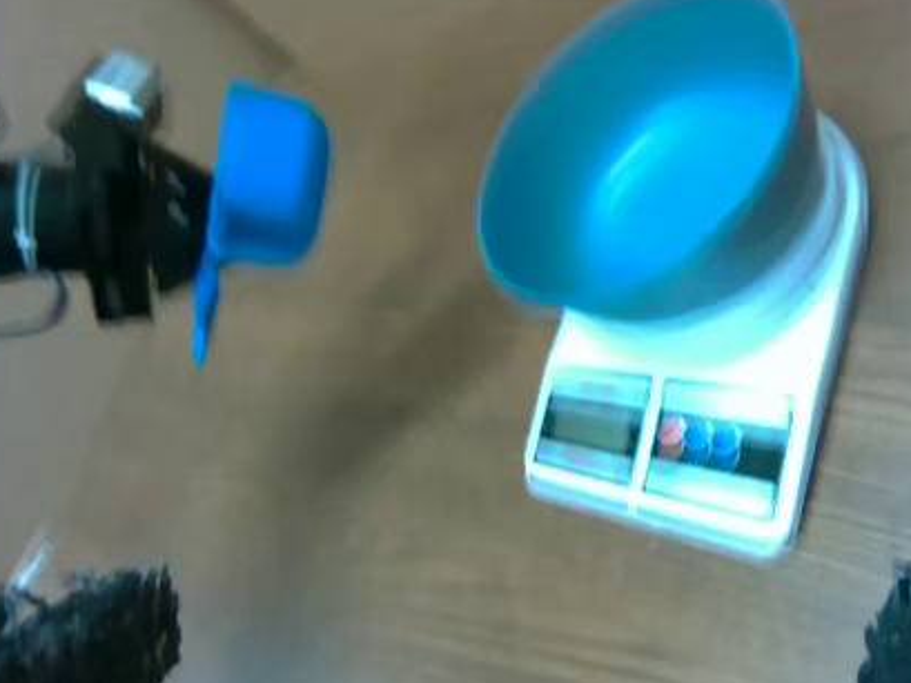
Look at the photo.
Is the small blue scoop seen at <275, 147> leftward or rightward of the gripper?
left
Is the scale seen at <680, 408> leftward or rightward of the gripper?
right
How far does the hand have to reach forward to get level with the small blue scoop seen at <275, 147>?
26.5 cm
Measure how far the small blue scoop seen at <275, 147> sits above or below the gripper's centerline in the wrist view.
up 1.7 cm
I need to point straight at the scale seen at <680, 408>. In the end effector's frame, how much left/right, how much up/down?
right 6.8 cm, down 9.7 cm
